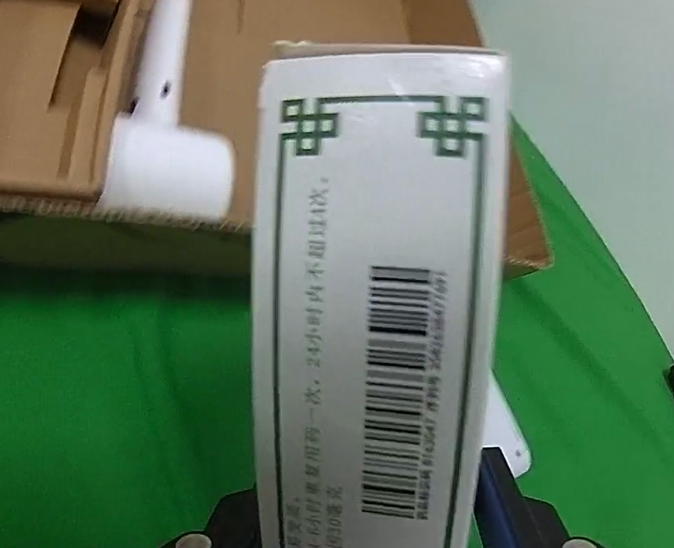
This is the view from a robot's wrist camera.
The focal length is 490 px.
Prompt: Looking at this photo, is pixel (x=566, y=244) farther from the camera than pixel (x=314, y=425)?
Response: Yes.

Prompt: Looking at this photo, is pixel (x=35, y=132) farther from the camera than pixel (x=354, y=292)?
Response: Yes.

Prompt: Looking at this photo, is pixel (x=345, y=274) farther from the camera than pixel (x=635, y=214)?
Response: No.

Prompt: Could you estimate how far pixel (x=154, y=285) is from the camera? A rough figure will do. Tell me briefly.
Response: 21 cm or so.

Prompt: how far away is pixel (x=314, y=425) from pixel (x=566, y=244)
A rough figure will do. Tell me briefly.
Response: About 53 cm, straight-line.

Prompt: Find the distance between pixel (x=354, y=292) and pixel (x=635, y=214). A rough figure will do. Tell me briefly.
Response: Somewhere around 71 cm.

